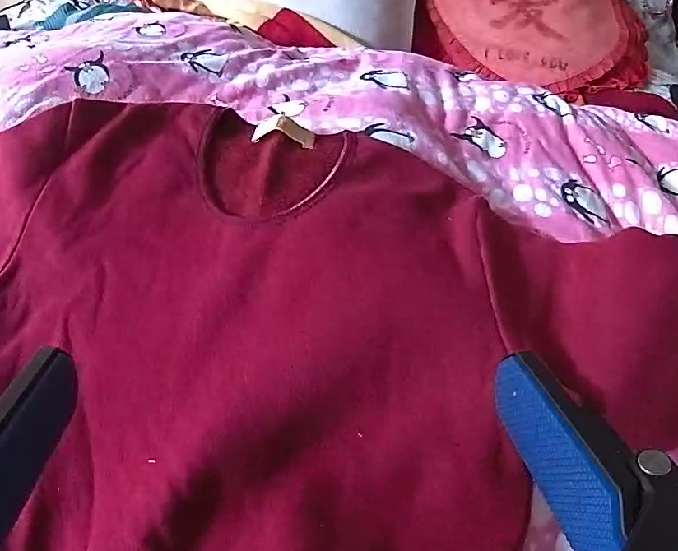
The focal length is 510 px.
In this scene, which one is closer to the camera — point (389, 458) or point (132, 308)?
point (389, 458)

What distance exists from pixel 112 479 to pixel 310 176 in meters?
0.227

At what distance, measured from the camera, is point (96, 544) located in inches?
8.27

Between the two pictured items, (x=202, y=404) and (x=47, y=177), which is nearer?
(x=202, y=404)

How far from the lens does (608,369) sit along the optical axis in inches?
10.13

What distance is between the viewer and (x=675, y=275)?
0.253 meters

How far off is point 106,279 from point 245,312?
95 millimetres

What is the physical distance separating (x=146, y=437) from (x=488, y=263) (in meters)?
0.218

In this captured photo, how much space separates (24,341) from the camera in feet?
0.893

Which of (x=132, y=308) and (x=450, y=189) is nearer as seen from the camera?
(x=132, y=308)

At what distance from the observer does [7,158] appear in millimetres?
306

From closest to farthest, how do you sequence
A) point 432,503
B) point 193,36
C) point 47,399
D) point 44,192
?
point 47,399
point 432,503
point 44,192
point 193,36

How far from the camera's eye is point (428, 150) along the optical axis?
38.6 cm

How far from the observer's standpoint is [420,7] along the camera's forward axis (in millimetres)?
748

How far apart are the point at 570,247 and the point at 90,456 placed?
0.329m

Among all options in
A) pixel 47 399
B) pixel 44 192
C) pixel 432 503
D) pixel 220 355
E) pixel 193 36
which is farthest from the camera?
pixel 193 36

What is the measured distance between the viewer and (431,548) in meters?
0.220

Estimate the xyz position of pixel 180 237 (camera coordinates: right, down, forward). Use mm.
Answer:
(-101, -23, 312)

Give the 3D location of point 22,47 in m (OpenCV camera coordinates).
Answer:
(-0.337, -0.237, 0.423)

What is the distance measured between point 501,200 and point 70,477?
1.165ft

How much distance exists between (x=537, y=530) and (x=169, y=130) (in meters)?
0.356

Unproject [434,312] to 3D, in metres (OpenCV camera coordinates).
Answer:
(0.054, 0.022, 0.281)

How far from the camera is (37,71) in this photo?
15.23 inches
